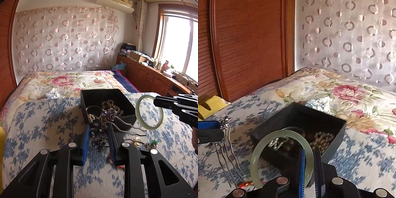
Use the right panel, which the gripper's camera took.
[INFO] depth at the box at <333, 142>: 0.21 m
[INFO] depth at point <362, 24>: 1.61 m
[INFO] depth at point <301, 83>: 1.19 m
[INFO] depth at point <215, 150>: 0.26 m
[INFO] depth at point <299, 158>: 0.10 m
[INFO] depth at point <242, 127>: 0.34 m
